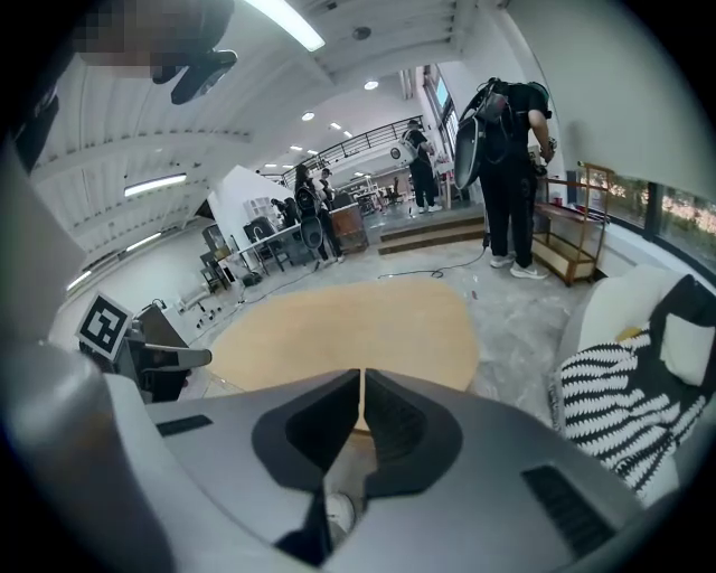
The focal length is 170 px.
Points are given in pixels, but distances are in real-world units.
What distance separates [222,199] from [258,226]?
122.7cm

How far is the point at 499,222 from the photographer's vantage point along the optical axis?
1.011 meters

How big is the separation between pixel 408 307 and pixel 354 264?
1906mm

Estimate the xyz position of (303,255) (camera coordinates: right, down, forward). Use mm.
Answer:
(-1197, -664, 3355)

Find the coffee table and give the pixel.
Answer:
(348, 330)

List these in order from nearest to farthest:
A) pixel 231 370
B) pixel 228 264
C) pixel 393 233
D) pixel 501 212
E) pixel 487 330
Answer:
1. pixel 231 370
2. pixel 487 330
3. pixel 501 212
4. pixel 393 233
5. pixel 228 264

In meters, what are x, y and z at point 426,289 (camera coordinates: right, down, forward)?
(0.192, 0.004, 0.483)

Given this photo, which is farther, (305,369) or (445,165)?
(445,165)

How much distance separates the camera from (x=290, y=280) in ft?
8.645

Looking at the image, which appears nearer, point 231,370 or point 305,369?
point 305,369

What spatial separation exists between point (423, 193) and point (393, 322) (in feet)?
9.463

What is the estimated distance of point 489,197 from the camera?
0.973 m

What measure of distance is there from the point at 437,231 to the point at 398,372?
7.589ft

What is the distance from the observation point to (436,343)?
31.3 centimetres

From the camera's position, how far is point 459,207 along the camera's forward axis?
7.736ft

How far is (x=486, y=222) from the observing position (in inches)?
62.66

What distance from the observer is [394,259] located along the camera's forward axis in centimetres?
201.7

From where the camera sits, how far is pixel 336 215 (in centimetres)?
242.5
